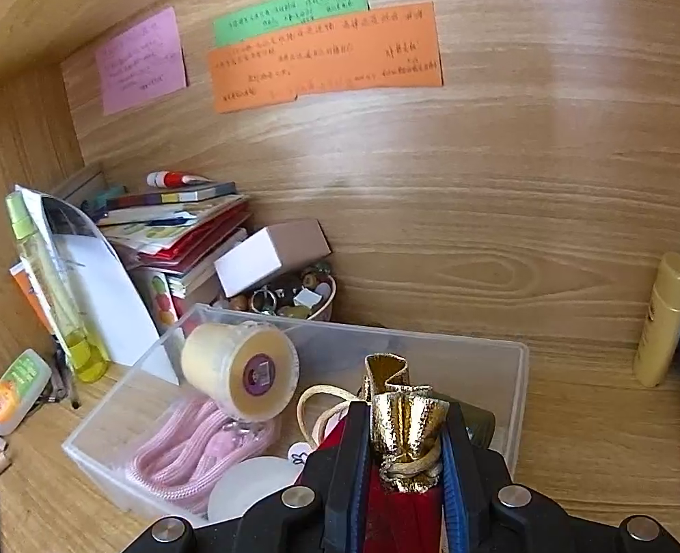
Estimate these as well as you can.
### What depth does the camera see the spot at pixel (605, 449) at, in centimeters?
22.1 centimeters.

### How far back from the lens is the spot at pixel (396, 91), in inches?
11.4 inches.

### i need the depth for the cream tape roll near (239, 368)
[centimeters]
25.8 centimeters.

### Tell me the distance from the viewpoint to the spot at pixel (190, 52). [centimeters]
34.1 centimeters.

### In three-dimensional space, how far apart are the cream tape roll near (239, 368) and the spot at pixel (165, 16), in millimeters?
336 millimeters.

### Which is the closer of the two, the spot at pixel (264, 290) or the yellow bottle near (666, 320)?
The yellow bottle near (666, 320).

